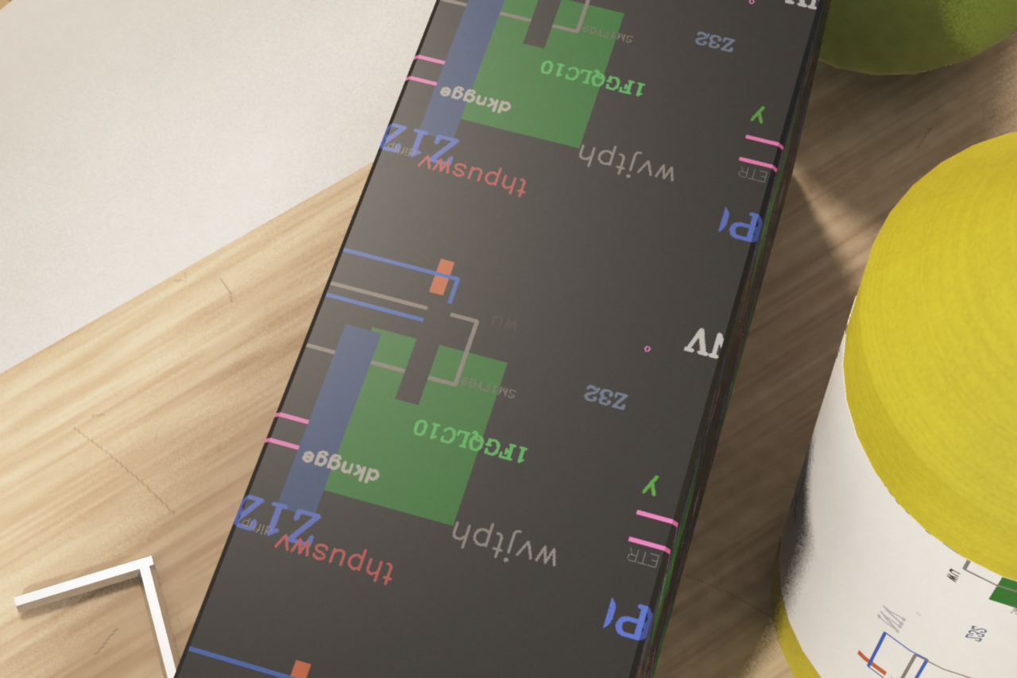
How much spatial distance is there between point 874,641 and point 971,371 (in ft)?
0.255

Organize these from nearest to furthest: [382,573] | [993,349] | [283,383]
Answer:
[993,349]
[382,573]
[283,383]

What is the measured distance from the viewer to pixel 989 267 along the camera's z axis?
25.1 cm

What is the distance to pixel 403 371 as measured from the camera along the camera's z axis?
0.286m

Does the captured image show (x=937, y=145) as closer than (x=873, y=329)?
No

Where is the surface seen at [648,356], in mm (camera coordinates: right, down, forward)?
(20, 3, 287)

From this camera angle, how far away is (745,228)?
0.973ft

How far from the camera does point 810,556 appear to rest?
1.070 feet

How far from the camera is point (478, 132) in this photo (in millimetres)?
305

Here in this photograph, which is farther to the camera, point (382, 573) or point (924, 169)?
point (924, 169)

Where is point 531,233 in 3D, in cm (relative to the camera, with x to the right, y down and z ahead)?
(0.3, -1.6, 29.6)

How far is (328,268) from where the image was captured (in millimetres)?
405

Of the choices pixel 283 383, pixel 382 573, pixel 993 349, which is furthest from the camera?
pixel 283 383

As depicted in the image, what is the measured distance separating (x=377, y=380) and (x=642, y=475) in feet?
0.134

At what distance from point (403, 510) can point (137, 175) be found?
165mm

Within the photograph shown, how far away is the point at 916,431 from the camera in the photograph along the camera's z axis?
0.858 ft

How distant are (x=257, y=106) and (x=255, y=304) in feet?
0.160

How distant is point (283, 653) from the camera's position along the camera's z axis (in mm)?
267

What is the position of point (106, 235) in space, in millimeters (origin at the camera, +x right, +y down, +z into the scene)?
(-84, -22, 410)

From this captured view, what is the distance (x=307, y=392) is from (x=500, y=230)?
0.039m

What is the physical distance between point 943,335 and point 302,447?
0.299 ft

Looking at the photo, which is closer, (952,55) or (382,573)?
(382,573)

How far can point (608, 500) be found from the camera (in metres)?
0.277
